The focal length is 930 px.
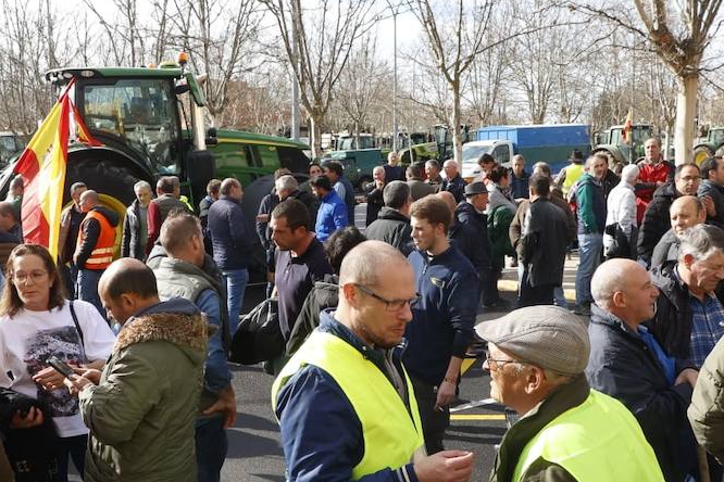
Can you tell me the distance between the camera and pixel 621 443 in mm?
2306

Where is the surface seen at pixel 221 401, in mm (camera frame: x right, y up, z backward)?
(-690, -788, -4515)

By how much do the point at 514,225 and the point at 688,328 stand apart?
604 cm

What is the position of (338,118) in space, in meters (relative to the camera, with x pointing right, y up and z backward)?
(-1.53, 7.87, -61.03)

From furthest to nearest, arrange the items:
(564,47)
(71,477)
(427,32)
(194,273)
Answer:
1. (564,47)
2. (427,32)
3. (71,477)
4. (194,273)

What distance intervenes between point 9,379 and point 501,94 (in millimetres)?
48740

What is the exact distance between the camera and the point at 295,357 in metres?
2.78

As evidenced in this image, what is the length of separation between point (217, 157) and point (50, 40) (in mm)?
14908

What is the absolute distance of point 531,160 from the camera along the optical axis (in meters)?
33.9

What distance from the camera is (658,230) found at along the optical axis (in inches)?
363

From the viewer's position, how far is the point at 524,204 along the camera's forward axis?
9932mm

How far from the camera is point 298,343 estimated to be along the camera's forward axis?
4.53 meters

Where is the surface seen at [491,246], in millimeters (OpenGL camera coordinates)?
(1661, -86, -11968)

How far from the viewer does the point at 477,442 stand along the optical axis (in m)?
6.82

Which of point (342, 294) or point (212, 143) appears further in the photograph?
point (212, 143)

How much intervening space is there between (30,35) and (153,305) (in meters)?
30.9

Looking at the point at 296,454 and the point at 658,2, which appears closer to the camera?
the point at 296,454

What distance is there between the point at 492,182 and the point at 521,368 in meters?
10.3

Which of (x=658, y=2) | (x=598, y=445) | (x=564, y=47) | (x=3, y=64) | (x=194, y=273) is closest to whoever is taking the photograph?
(x=598, y=445)

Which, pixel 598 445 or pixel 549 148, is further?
pixel 549 148

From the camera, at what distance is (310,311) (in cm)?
445

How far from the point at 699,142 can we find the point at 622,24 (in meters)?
29.0

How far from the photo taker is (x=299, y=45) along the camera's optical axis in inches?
800
